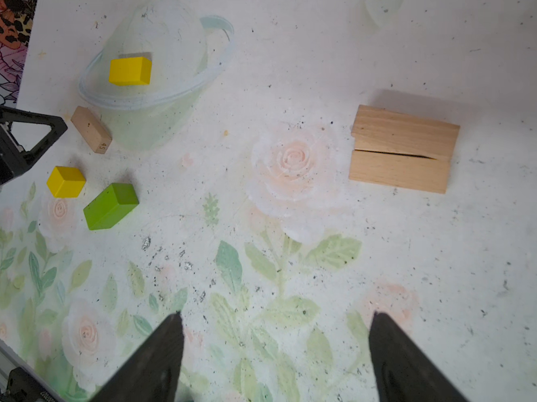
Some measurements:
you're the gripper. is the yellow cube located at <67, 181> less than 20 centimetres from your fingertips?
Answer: Nope.
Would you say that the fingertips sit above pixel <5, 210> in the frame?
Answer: Nope.
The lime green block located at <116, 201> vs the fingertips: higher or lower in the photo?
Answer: Higher.
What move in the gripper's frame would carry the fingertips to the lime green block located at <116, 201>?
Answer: Left by 19.2 centimetres, down by 8.8 centimetres, forward by 21.9 centimetres.
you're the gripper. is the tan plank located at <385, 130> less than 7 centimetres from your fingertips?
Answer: Nope.
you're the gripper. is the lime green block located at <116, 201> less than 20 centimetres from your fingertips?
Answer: Nope.
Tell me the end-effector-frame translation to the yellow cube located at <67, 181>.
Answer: Left by 28.5 centimetres, down by 8.9 centimetres, forward by 27.0 centimetres.
